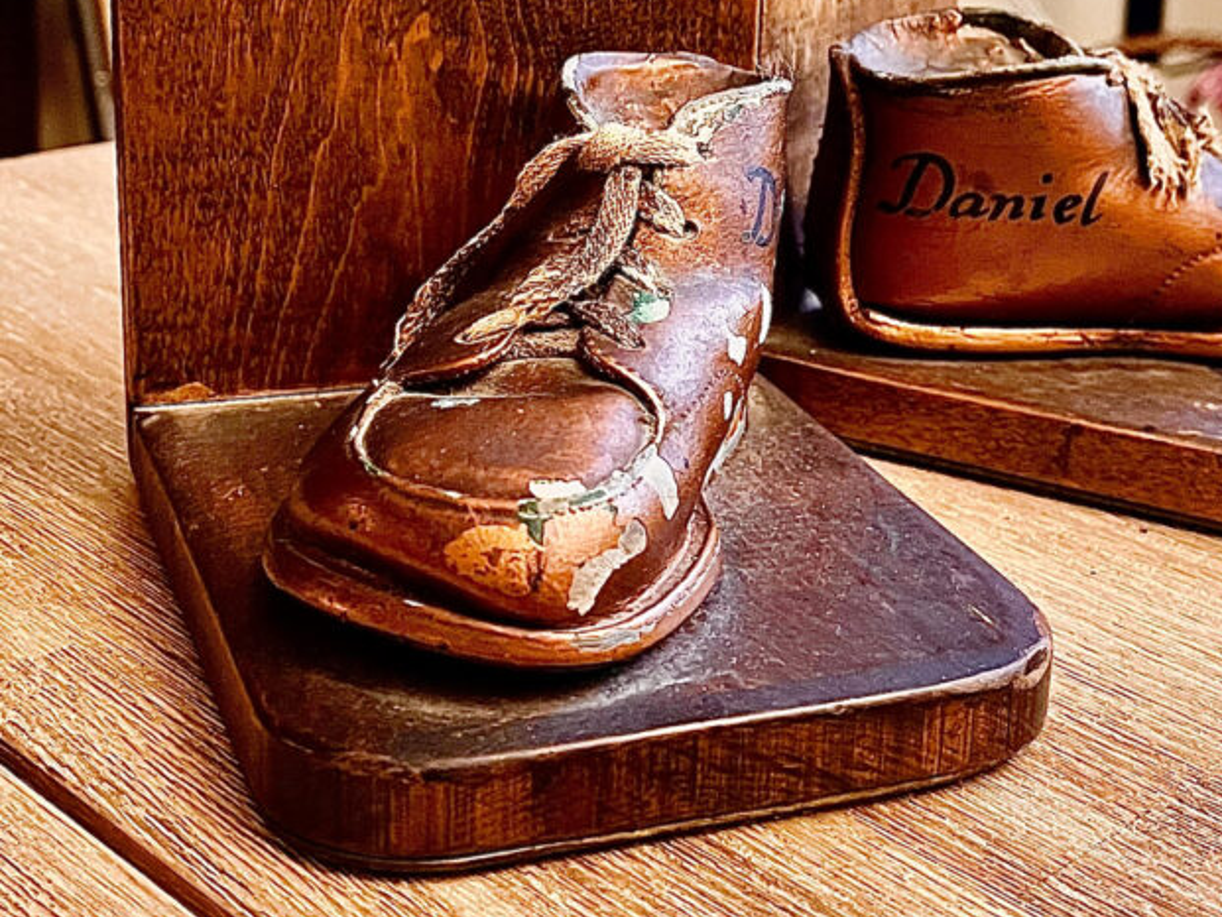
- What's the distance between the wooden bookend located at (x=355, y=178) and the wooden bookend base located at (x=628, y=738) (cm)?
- ~15.3 centimeters.
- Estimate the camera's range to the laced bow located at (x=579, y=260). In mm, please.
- ~499 millimeters.
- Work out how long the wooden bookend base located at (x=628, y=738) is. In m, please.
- ~0.132 meters.
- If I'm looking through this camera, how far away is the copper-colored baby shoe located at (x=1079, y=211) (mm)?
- ~588 millimeters.
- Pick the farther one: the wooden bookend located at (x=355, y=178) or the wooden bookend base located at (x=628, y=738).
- The wooden bookend.
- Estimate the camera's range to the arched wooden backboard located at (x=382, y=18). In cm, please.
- ~55.1 centimeters.
